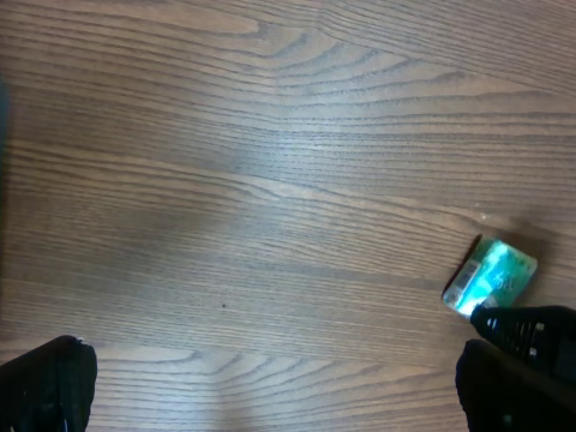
Would you say point 193,108 is behind point 466,358, depth-wise, from the camera's view?
yes

I want to know how far point 145,61 is from point 469,165. Reply in plain English.
Measured point to point, point 145,61 and point 469,165 are 0.295 m apart.

which one is more distant point 469,165 or point 145,61
Reply in plain English.
Between point 469,165 and point 145,61, the object deeper in the scene is point 469,165.

So which is further, point 349,282 or point 190,107? Reply in plain English.
Checking point 349,282 against point 190,107, the farther from the camera turns out to be point 349,282.

Find the distance between point 190,107 and point 466,358. Reply in plain English.
distance from point 190,107 to point 466,358 is roughly 0.274 m

Estimate depth: point 66,149. Reply in plain English.
The distance between the lens and point 66,149 is 0.296 m.

How much is the distance from point 349,282 to point 193,108? Reply in plain English.
The real-world distance between point 349,282 and point 193,108 is approximately 0.205 m.

